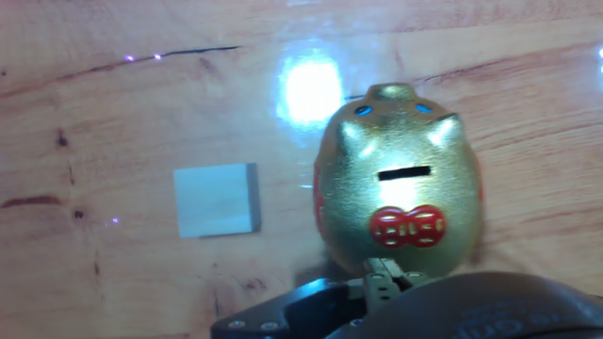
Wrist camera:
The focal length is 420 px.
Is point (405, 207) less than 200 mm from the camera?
no
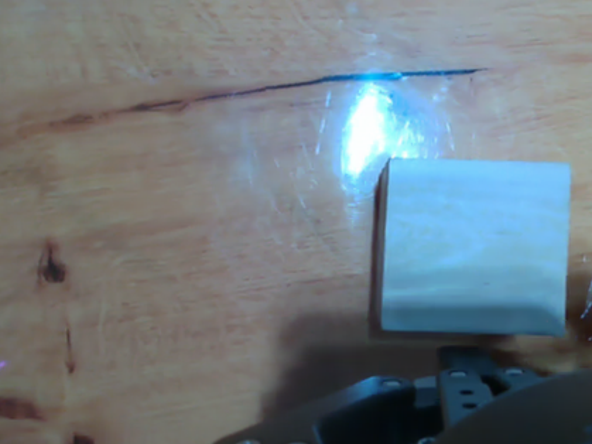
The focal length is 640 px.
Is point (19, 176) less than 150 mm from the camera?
no
